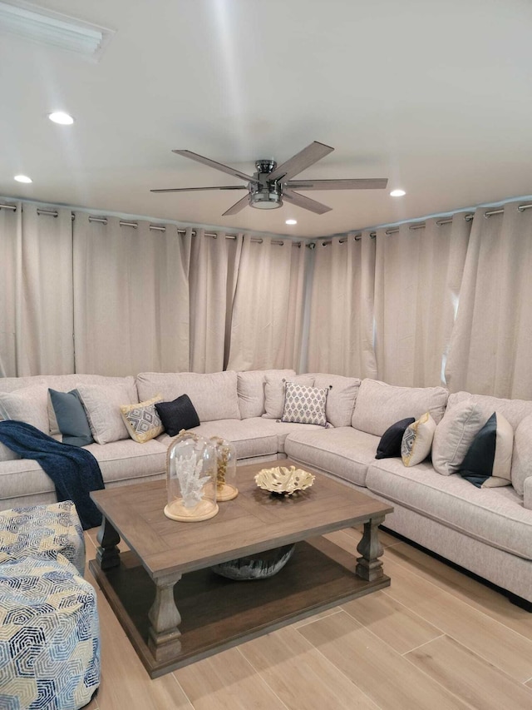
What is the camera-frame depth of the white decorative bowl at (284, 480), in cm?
265.2
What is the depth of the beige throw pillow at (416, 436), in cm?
307.4
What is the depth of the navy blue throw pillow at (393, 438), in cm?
327.1
